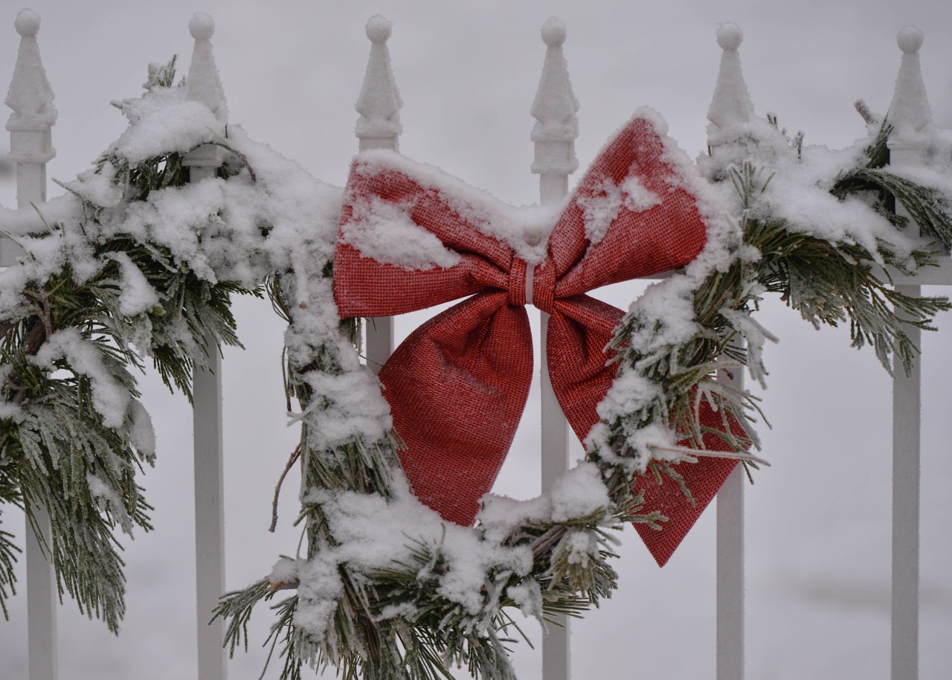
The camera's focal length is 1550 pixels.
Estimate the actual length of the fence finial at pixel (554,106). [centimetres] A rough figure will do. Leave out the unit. 10
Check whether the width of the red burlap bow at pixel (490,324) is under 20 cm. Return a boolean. False
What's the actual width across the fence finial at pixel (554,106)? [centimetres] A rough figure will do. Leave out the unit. 3
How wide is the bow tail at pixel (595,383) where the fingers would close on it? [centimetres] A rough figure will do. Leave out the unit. 8
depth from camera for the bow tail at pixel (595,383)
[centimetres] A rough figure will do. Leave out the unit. 98
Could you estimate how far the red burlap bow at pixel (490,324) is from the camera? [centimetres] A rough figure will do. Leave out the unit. 100
